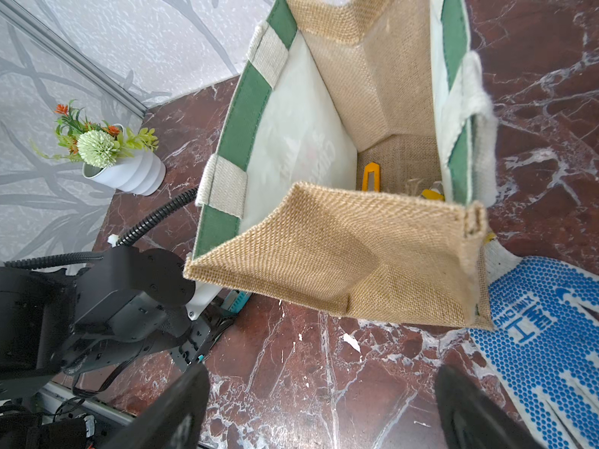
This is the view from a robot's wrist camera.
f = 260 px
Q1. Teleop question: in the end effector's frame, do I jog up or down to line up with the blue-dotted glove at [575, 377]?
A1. down

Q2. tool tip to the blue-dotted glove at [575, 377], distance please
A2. 283 mm

